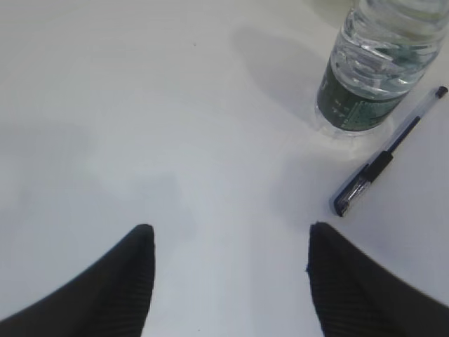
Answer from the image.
Looking through the wrist camera, on which side of the gripper would you find the bottle at pixel 389,41: right or left? Answer: right
Which way should the bottle at pixel 389,41 slide to get closer to the centre of the photo, left or right? Answer: left
